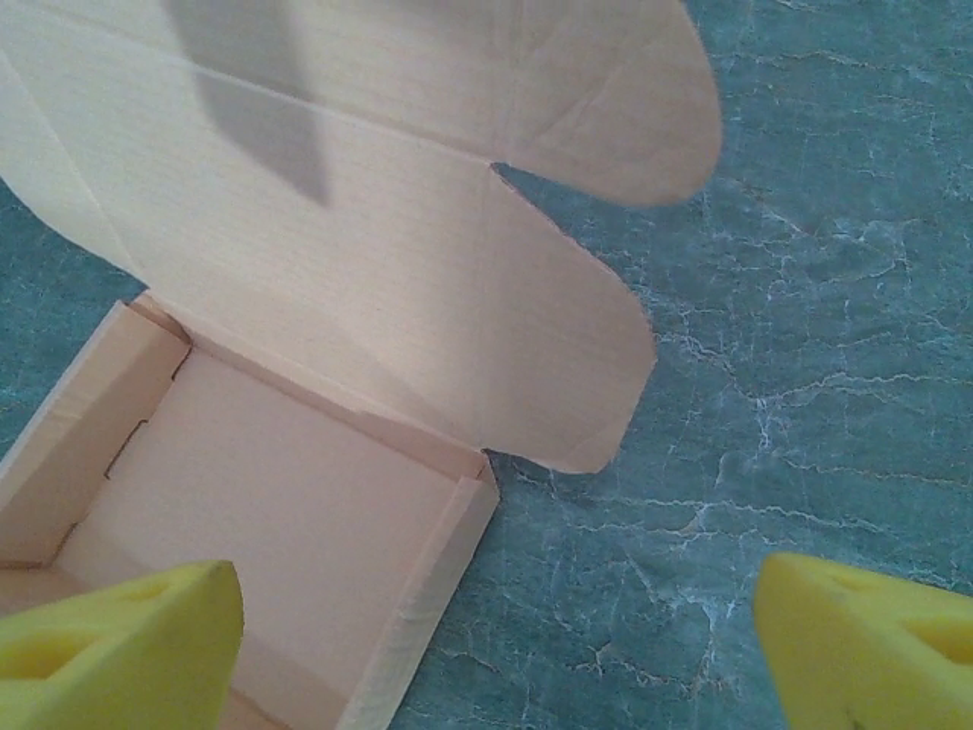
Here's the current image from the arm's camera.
**What's the distance between the gripper's fingertips and the paper box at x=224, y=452? No need to be exact.**
177 millimetres

